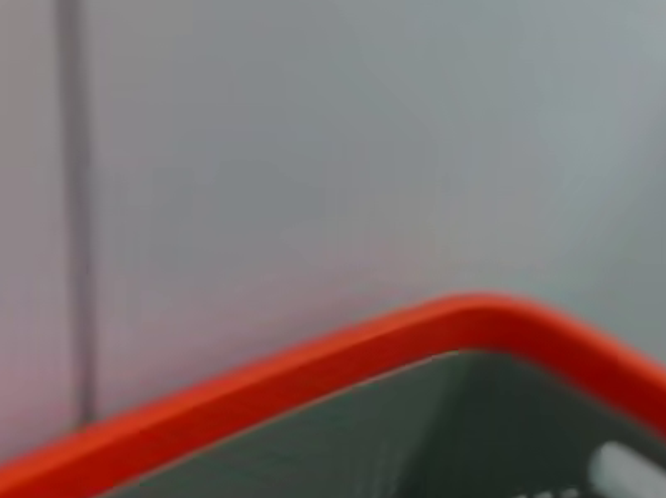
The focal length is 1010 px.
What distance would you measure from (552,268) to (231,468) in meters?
0.21

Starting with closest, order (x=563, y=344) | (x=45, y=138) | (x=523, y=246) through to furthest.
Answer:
(x=45, y=138)
(x=563, y=344)
(x=523, y=246)

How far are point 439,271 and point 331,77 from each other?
12.8cm

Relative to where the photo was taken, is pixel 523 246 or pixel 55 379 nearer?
pixel 55 379

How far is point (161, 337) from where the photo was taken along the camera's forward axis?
1.183ft

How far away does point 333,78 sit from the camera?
0.35m

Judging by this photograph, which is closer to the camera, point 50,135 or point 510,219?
point 50,135

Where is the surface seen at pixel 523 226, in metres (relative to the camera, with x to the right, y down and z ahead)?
(0.090, -0.011, 0.472)

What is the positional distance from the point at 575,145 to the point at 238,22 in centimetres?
20.8

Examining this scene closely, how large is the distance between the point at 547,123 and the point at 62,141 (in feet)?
0.74

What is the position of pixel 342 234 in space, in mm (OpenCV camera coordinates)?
(4, -6, 394)

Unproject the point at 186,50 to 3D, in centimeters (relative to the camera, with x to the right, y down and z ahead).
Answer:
(-4.4, -6.0, 30.8)

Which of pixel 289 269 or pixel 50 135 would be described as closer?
pixel 50 135

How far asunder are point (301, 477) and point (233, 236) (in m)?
0.10

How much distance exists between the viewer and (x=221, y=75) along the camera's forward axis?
32.0 centimetres

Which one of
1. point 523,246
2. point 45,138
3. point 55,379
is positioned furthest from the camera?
point 523,246

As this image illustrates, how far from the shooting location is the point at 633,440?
0.40 m

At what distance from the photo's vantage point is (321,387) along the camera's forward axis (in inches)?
14.84

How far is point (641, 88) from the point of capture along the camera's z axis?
477mm

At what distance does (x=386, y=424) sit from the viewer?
0.42 m

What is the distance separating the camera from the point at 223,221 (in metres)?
0.35

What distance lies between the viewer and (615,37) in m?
0.44

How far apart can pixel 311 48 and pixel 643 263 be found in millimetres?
304
